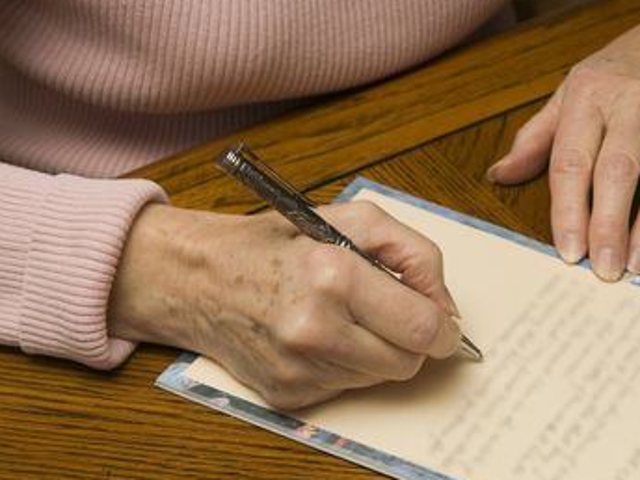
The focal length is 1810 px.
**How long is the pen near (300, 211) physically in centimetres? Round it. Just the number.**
13

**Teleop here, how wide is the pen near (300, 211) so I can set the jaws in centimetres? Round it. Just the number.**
1

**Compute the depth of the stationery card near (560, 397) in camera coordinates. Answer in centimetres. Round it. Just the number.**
69

